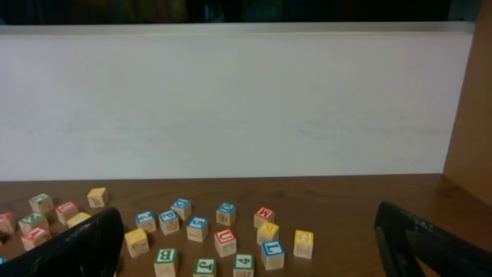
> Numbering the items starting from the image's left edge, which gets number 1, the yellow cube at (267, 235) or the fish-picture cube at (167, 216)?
the fish-picture cube
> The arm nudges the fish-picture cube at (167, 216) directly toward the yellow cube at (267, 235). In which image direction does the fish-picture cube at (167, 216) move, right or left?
right
